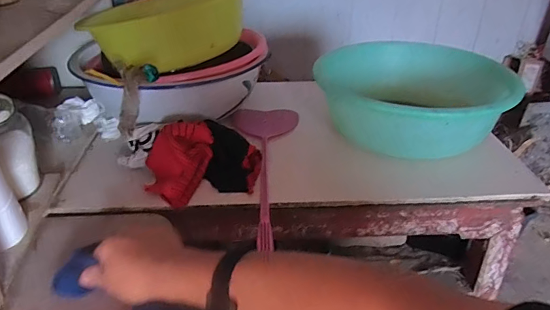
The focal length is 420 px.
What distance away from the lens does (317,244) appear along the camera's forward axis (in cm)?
84.3

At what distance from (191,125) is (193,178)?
0.090 meters

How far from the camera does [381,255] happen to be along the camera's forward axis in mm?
891

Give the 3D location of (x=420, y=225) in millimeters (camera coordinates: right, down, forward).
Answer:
(246, 120, 712)

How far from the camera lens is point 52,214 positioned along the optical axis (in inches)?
24.73

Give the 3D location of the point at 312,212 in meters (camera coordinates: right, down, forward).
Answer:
(0.061, 0.093, 0.687)

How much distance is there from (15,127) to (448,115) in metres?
0.644

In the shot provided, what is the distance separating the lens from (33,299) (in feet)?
1.679

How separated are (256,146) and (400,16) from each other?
4.359 feet

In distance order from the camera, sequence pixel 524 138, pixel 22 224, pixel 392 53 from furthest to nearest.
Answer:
1. pixel 524 138
2. pixel 392 53
3. pixel 22 224

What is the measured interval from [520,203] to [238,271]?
0.517 metres

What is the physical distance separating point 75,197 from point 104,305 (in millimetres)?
229

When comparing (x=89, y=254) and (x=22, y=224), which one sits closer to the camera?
(x=89, y=254)

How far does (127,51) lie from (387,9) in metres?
1.363

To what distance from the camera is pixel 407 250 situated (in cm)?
90.3

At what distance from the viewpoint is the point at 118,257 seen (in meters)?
0.466

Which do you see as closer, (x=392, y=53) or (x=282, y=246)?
(x=282, y=246)

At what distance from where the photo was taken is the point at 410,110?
0.661 metres

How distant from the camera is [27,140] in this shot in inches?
24.31

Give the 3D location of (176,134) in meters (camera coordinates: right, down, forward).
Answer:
(-0.160, -0.033, 0.682)

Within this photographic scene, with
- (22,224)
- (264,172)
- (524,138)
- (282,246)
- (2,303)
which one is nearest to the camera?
(2,303)

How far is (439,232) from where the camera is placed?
2.355ft

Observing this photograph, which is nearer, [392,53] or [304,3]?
[392,53]
